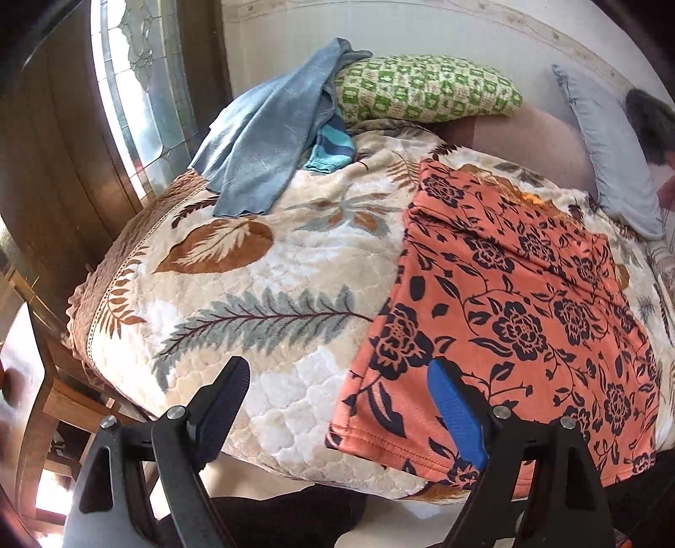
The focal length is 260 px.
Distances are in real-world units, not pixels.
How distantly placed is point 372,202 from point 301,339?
241 mm

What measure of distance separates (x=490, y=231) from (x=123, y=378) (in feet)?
1.689

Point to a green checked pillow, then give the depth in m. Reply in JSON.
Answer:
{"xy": [426, 89], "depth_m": 0.444}

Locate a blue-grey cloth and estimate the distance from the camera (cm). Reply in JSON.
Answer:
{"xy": [270, 139], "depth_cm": 44.5}

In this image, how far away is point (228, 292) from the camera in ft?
0.855

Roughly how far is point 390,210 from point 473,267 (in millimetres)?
148

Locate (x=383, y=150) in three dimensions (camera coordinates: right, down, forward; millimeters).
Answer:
(100, -298, 490)

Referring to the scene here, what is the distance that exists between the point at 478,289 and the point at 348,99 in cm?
49.8

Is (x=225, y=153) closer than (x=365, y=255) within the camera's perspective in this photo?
No

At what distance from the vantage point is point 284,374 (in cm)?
21.0

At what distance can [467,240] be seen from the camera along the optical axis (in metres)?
0.309

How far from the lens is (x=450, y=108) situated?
0.467 meters

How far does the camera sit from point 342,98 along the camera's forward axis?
0.470 metres

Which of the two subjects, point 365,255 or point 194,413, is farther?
point 365,255

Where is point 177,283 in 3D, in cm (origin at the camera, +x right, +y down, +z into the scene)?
(-18.8, -0.8, 26.5)

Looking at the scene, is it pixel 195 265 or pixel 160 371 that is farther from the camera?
pixel 195 265

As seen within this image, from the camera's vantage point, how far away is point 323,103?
45.2cm

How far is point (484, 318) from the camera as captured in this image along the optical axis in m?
0.233

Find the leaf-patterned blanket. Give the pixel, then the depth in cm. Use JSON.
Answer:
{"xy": [270, 295], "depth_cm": 25.8}

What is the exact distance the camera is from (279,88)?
1.436 ft
